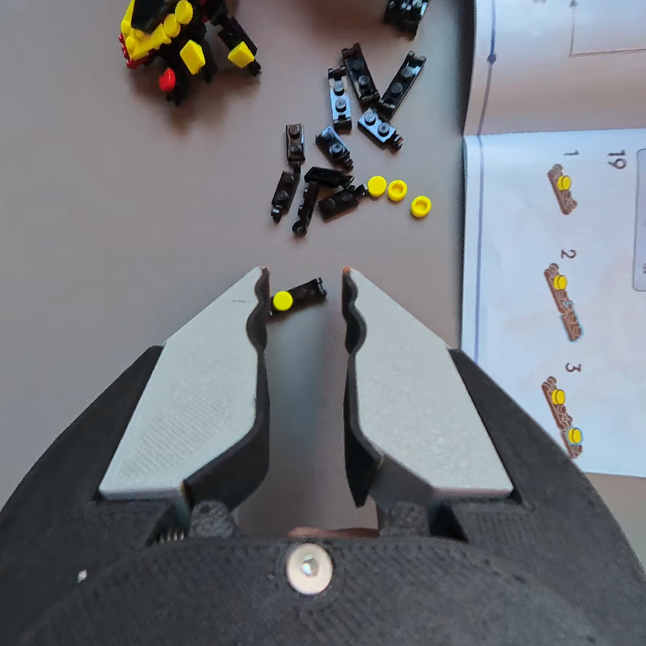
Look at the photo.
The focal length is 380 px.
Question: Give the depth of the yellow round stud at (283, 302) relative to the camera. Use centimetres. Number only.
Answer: 15.9

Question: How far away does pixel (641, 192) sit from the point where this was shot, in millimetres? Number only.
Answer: 149

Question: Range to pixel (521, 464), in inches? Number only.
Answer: 2.8

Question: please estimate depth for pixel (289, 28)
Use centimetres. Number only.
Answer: 17.2

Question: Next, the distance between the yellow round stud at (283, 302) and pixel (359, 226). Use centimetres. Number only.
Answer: 4.7

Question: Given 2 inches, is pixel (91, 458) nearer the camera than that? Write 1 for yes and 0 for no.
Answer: 0

